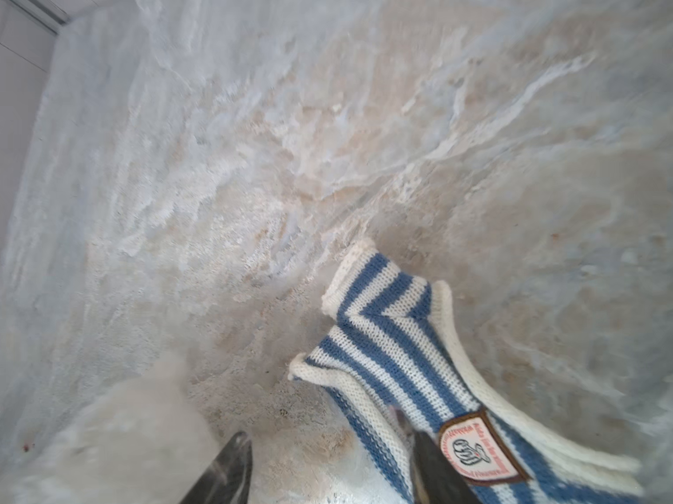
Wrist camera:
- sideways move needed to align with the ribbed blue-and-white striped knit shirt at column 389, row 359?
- right 3.8 centimetres
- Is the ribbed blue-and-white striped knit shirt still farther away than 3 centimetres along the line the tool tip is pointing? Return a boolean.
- true
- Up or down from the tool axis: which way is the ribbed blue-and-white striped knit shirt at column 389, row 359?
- down
